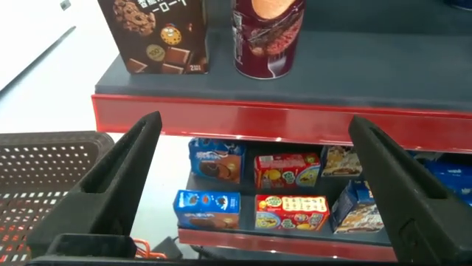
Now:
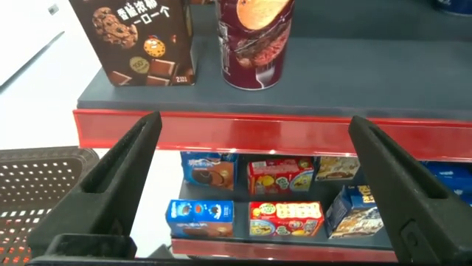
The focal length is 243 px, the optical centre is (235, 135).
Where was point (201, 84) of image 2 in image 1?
[214, 73]
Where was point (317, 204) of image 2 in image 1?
[323, 198]
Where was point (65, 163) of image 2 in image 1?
[82, 147]
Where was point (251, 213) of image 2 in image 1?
[257, 205]
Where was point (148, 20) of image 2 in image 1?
[166, 8]
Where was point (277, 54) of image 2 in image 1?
[289, 44]
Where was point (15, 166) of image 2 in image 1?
[35, 149]
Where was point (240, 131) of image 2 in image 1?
[249, 118]
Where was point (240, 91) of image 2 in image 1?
[251, 81]
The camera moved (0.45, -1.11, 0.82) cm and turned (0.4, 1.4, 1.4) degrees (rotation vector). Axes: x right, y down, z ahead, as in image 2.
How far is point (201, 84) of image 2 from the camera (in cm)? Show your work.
Same point in image 1: (214, 73)
Lens distortion: small
With the camera's turn undone = (214, 73) rotated by (-0.4, -1.4, -1.4) degrees = (207, 75)
Shift in y = 75 − 84 = -9 px, too small to triangulate
Estimated depth ≈ 25.3 cm
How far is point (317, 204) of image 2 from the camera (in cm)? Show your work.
Same point in image 1: (323, 198)
Lens distortion: small
With the camera's turn undone = (323, 198) rotated by (-0.4, -1.4, -1.4) degrees = (318, 197)
Shift in y = 197 − 204 = -7 px, too small to triangulate
Estimated depth ≈ 51.0 cm
